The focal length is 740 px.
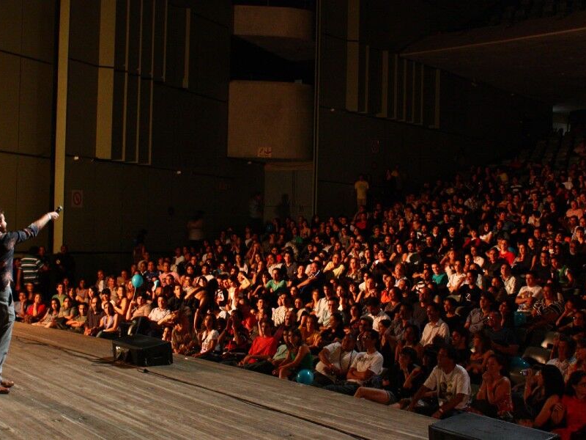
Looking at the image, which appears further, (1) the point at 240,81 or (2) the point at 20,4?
(1) the point at 240,81

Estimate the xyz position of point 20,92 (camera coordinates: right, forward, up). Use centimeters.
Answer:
(-461, 1231, 216)

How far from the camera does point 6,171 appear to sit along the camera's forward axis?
12156mm

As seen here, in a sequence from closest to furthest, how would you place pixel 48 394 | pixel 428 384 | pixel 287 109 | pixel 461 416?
pixel 461 416, pixel 48 394, pixel 428 384, pixel 287 109

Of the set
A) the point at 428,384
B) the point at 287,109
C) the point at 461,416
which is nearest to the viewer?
the point at 461,416

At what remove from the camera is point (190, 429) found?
4.15 m

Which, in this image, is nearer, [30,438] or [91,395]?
[30,438]

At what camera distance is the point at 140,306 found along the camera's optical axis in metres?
9.95

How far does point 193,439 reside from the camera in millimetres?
3944

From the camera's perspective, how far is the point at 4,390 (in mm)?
4837

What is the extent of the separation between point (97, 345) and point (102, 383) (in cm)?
183

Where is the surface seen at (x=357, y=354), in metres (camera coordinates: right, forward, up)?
(0.58, 6.74, -1.21)

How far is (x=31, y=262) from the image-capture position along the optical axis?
11.7 meters

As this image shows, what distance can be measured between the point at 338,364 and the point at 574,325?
2101mm

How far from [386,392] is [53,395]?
2.60 meters

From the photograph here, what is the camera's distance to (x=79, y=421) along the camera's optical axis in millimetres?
4228

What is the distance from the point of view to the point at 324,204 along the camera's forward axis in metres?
15.3

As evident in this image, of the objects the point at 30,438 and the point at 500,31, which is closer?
the point at 30,438

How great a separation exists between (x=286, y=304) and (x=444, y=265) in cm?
210

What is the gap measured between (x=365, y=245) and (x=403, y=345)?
4.18 m

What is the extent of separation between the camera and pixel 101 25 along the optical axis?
13.1 m

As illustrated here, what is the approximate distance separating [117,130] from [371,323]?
741cm

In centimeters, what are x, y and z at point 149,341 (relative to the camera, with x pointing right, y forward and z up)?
(-120, 616, -102)
